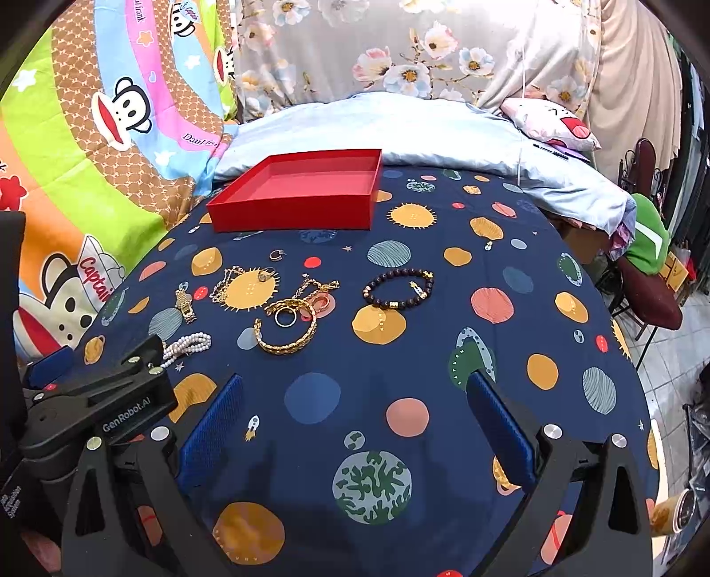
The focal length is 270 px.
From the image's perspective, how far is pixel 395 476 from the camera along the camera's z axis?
0.15m

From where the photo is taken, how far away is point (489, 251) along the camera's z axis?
312 millimetres

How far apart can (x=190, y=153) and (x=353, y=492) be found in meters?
0.74

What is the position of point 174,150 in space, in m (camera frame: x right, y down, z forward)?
(-0.454, -0.369, 0.500)

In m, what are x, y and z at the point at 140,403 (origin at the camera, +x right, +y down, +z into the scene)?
(-0.091, 0.044, 0.083)

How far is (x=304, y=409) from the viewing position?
0.622 ft

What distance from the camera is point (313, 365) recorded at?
0.22 m

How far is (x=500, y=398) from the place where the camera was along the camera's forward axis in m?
0.08

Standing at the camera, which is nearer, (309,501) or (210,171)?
(309,501)

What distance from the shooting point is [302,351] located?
0.23m

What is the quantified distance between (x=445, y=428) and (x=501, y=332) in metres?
0.11

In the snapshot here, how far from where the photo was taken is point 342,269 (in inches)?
11.82

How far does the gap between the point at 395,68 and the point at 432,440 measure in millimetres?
1350

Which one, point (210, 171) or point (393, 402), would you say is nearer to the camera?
point (393, 402)

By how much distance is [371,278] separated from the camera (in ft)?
0.94

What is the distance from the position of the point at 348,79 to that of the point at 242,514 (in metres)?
1.42

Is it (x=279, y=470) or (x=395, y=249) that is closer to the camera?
(x=279, y=470)
